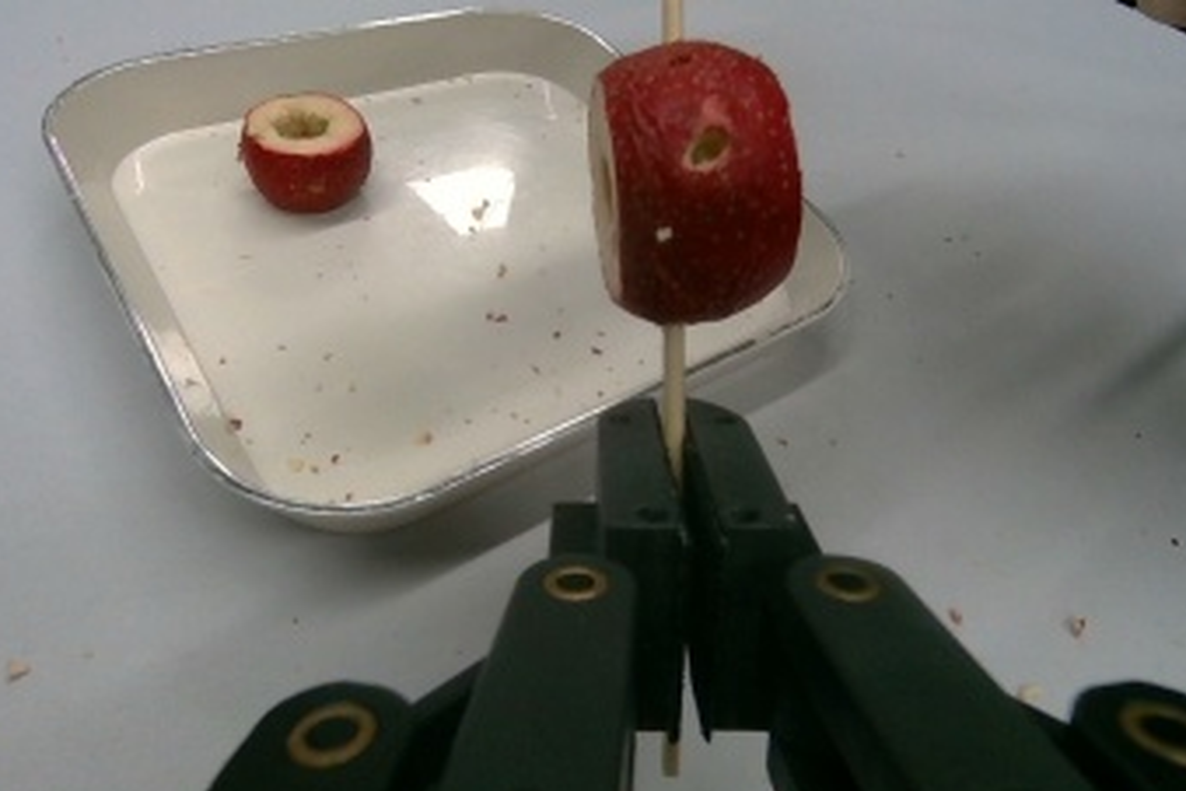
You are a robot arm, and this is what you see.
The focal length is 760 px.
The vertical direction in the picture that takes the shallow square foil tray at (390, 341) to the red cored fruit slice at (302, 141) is up.
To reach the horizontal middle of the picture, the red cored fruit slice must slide right.
